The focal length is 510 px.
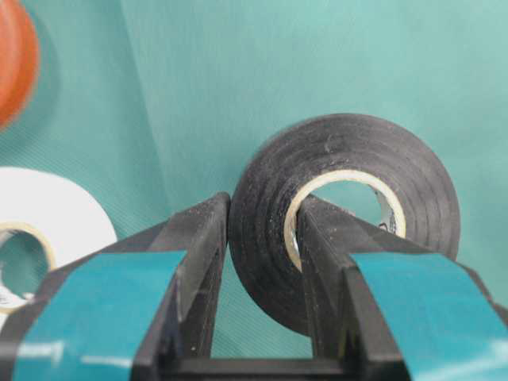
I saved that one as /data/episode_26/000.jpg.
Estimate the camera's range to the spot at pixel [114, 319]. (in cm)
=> 7.5 centimeters
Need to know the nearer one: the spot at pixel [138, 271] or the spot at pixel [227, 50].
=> The spot at pixel [138, 271]
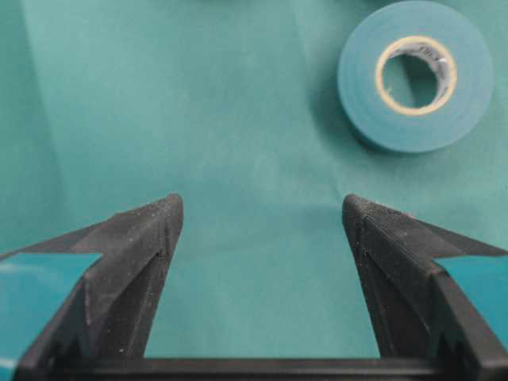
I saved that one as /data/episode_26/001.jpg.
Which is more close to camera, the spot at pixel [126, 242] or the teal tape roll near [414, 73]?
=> The spot at pixel [126, 242]
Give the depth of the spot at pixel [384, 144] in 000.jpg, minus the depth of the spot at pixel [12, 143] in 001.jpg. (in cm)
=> -12.3 centimeters
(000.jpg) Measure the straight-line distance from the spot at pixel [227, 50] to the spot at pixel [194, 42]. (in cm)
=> 1.4 centimeters
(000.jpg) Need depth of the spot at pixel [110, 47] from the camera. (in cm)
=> 21.7 centimeters
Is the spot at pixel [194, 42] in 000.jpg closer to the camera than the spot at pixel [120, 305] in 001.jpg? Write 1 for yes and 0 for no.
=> 0
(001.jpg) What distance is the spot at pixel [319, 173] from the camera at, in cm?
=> 25.1 centimeters
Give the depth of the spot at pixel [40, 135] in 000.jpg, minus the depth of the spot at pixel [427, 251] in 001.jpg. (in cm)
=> 11.1 centimeters
